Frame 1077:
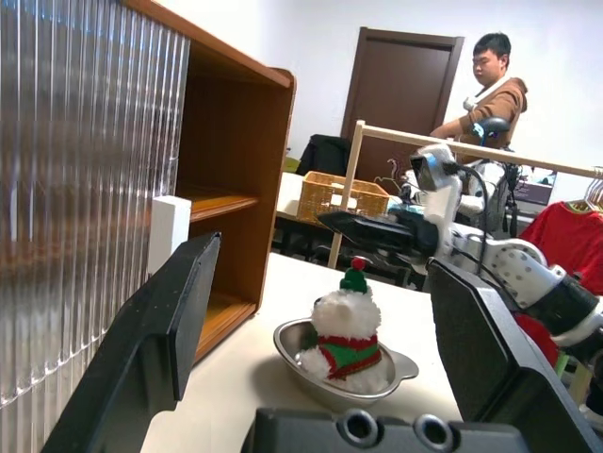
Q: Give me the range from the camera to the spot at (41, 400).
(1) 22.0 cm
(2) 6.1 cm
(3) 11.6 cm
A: 1
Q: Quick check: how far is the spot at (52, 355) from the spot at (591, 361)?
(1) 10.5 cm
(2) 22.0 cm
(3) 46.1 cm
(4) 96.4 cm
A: 3
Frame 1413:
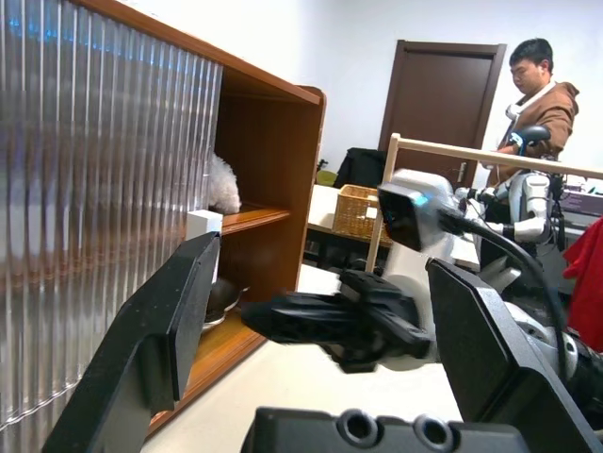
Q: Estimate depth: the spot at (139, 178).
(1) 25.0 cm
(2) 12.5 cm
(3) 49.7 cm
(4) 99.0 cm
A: 1
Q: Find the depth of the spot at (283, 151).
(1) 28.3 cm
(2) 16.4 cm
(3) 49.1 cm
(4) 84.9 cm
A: 3
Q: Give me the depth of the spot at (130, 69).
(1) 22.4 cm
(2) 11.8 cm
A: 1
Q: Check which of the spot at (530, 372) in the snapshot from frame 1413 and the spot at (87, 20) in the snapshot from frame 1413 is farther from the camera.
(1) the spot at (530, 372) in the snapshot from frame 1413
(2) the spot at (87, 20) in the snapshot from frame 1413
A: 2
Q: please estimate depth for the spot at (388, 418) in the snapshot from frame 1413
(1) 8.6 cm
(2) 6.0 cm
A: 2
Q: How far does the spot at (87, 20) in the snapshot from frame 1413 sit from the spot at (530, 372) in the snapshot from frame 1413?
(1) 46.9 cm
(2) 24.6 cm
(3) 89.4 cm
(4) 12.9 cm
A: 2
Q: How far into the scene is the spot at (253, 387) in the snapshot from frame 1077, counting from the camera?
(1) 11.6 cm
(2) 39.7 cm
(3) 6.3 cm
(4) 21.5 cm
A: 2
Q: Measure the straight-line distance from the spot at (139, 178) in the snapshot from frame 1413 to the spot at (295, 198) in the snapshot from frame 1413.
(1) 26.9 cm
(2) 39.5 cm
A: 1
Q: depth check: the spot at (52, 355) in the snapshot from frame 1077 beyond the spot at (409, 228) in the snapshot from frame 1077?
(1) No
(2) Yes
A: 1
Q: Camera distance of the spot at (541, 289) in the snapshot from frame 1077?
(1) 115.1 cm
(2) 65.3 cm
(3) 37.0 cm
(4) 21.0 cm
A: 3
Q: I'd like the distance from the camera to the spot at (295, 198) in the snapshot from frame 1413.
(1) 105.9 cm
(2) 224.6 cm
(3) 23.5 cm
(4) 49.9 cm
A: 4
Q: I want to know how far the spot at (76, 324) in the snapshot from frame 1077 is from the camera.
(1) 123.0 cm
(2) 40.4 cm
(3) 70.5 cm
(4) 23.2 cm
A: 4
